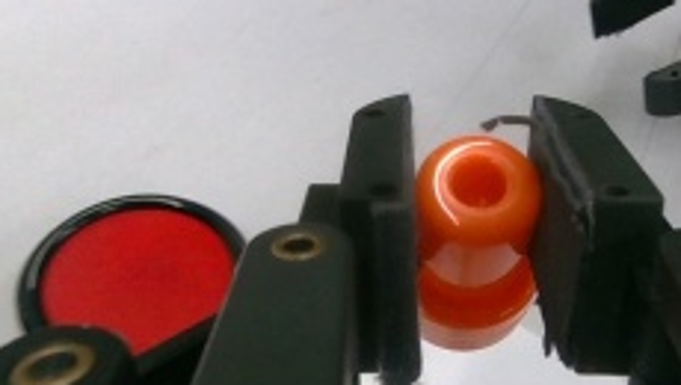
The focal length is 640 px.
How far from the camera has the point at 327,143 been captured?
0.277 meters

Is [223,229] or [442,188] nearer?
[442,188]

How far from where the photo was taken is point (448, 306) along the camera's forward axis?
0.339ft

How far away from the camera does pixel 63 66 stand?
29.0cm

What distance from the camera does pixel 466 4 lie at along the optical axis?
37.2cm

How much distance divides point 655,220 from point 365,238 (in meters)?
0.038

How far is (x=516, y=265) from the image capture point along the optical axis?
103 millimetres

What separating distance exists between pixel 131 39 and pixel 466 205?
9.81 inches

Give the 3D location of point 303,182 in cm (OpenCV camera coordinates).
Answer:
(-1.4, -0.4, 26.0)

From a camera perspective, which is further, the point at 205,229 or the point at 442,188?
the point at 205,229

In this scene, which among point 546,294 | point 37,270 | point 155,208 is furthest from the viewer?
point 155,208

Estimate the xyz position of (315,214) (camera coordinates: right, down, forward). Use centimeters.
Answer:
(-0.3, 0.3, 9.2)

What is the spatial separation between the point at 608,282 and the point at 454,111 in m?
0.229

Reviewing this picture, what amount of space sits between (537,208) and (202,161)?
0.602 ft

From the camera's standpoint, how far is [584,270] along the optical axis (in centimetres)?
8.0

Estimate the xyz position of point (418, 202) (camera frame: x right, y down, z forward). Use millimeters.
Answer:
(13, 2, 101)

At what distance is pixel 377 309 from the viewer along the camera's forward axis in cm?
8.4

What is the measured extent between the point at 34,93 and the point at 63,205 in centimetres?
6.4

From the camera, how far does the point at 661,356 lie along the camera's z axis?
0.074m

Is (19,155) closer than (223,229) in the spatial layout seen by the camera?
No

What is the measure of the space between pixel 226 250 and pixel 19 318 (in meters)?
0.061

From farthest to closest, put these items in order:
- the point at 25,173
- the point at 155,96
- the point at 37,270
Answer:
the point at 155,96, the point at 25,173, the point at 37,270

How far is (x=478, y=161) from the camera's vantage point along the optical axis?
0.102m
